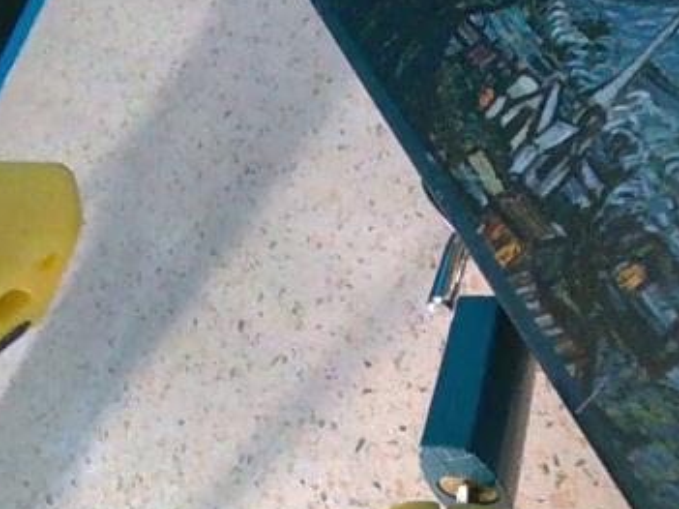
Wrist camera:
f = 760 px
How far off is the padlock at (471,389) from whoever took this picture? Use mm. Around 99 millimeters
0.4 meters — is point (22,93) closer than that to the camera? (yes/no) No
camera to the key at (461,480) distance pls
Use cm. Around 9.9 centimeters
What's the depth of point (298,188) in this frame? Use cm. Around 26.2 centimeters
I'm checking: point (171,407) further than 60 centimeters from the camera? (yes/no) No
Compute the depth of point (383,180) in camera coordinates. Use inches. Around 9.1 inches
